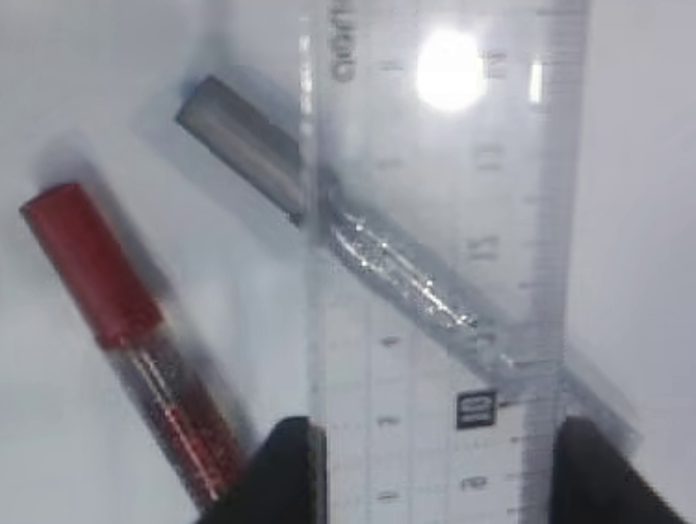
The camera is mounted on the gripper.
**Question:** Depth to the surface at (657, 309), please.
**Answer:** I'd say 0.209 m.

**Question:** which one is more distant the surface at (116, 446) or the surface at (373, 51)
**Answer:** I'd go with the surface at (116, 446).

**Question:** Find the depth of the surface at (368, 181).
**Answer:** About 0.109 m.

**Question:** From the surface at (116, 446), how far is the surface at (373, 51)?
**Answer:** Roughly 0.130 m.

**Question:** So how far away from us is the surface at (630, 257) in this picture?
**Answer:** Close to 0.203 m.

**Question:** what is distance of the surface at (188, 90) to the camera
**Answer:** Around 0.181 m.

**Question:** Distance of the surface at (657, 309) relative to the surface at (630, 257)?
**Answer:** Estimated: 0.016 m.

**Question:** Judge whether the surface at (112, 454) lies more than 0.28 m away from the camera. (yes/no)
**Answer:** no

